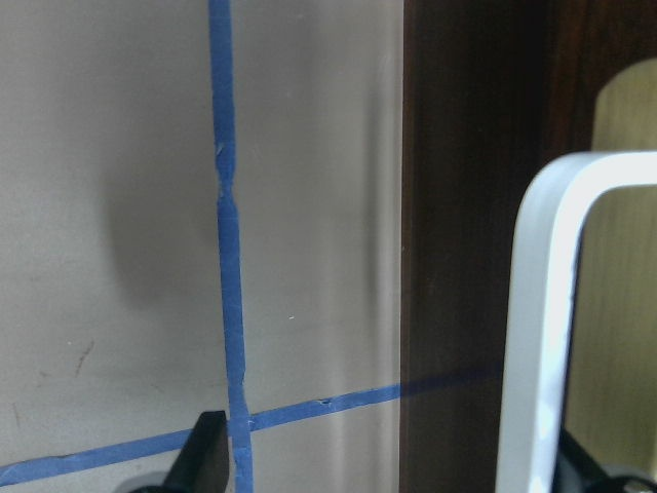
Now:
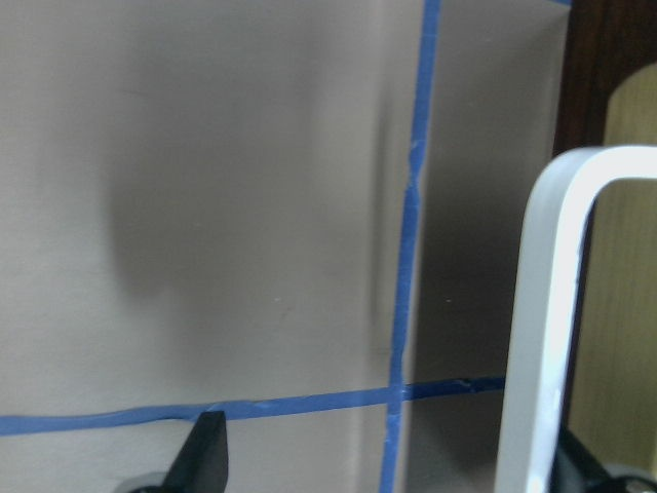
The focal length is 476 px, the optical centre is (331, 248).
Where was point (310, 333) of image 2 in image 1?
[119, 374]
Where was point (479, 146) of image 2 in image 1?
[307, 141]
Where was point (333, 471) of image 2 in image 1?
out of view
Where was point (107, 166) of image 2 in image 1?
out of view
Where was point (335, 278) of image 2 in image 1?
[141, 310]
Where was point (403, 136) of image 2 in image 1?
[205, 138]
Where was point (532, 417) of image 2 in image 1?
on the gripper
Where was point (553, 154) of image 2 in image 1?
[402, 142]
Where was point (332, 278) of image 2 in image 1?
[137, 310]
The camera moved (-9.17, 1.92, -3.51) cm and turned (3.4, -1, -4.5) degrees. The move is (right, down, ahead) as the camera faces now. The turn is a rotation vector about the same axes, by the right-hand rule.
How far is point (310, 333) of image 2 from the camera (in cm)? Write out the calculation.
In image 1: (119, 374)
Lens distortion: small
Without the rotation = (119, 374) rotated by (-3.4, 1, 4.5) degrees = (115, 387)
Shift in x = 115 - 310 = -195 px
Pixels from centre = 115 - 331 = -216 px
Depth = (focal length * move right - pixels from centre * move ahead) / shift = (476 * (-9.17) - (-216) * (-3.51)) / (-195) = (-4364.92 - 758.16) / (-195) = -5123.08 / (-195) = 26.3 cm
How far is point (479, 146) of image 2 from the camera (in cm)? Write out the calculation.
In image 1: (307, 141)
Lens distortion: small
Without the rotation = (307, 141) rotated by (-3.4, 1, 4.5) degrees = (323, 169)
Shift in x = 323 - 479 = -156 px
Pixels from centre = 323 - 331 = -8 px
Depth = (focal length * move right - pixels from centre * move ahead) / shift = (476 * (-9.17) - (-8) * (-3.51)) / (-156) = (-4364.92 - 28.08) / (-156) = -4393 / (-156) = 28.2 cm
